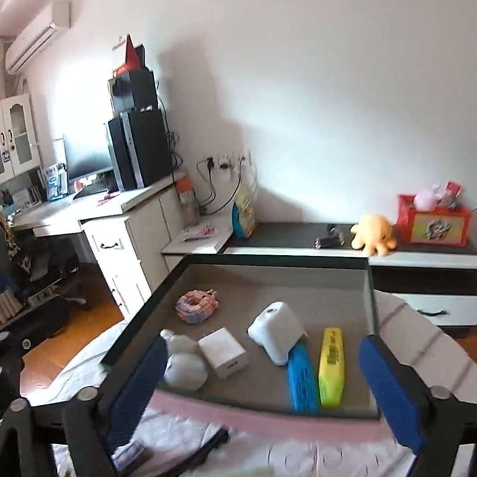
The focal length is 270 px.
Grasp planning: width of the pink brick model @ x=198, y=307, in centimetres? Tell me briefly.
The pink brick model @ x=198, y=307 has a width of 6.0cm.
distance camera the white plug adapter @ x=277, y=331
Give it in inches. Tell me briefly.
The white plug adapter @ x=277, y=331 sits 11.1in from the camera.
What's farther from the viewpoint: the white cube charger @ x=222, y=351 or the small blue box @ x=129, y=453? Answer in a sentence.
In terms of distance to the camera, between the white cube charger @ x=222, y=351 and the small blue box @ x=129, y=453 the larger belongs to the white cube charger.
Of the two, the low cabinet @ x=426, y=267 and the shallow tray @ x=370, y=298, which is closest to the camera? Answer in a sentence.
The low cabinet @ x=426, y=267 and the shallow tray @ x=370, y=298 differ in depth, and the closer of them is the shallow tray.
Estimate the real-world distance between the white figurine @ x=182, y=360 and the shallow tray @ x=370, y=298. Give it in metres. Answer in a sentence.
The distance of the white figurine @ x=182, y=360 from the shallow tray @ x=370, y=298 is about 0.224m.
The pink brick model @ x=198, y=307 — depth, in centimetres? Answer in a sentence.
The pink brick model @ x=198, y=307 lies at roughly 36.1cm from the camera.
